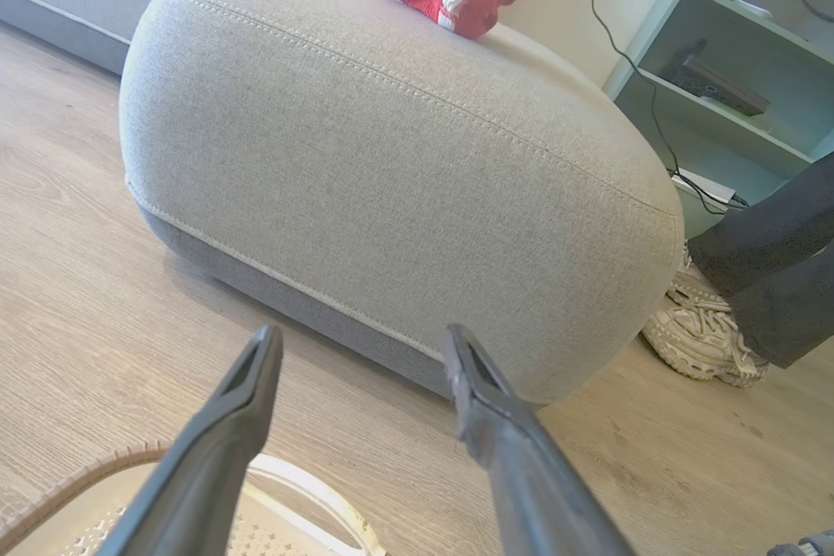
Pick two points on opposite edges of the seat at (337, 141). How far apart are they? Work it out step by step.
True size ≈ 53.3 cm
Edge pixels: (134, 36), (654, 305)
Apparent size = sqrt((654 - 134)^2 + (305 - 36)^2) = 585 px
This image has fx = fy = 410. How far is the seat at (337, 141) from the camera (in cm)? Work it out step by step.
Depth = focal length * true size / apparent size = 410 * 53.3 / 585 = 37.4 cm
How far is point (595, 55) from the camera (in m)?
1.356
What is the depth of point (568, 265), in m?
0.340
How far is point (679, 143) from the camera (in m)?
1.360
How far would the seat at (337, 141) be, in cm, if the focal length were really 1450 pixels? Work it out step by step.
Depth = focal length * true size / apparent size = 1450 * 53.3 / 585 = 132.1 cm
